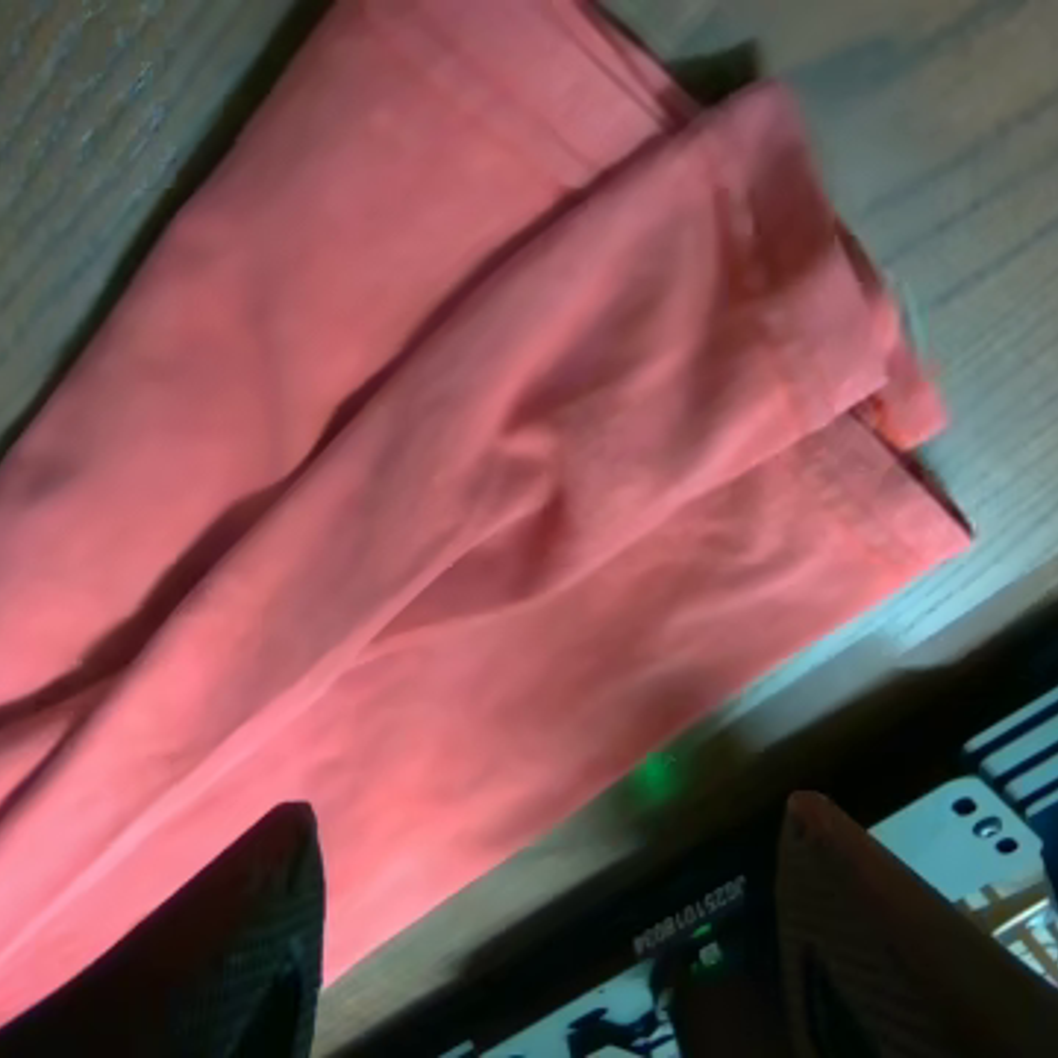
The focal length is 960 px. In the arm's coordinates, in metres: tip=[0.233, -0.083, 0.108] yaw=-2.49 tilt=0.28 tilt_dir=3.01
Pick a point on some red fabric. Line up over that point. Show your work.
Red fabric: at (451, 483)
Spot straight below the gripper: (435, 400)
Error right in the image ≈ 0.001 m
Error up in the image ≈ -0.016 m
Image right, in the arm's axes = (cos(yaw), sin(yaw)) = (cos(-2.49), sin(-2.49)) = (-0.795, -0.606)
Image up, in the arm's axes = (-sin(yaw), cos(yaw)) = (0.606, -0.795)
Move = error right × image right + error up × image up = 0.001 × (-0.795, -0.606) + (-0.016) × (0.606, -0.795) = (-0.010, 0.012) m
Goal = tip + move = (0.233, -0.083) + (-0.010, 0.012) = (0.223, -0.071) m
Distance to move = √((-0.010)² + 0.012²) = 0.016 m
Lined up before moving (within 0.02 m)? 0.016 < 0.02, so yes
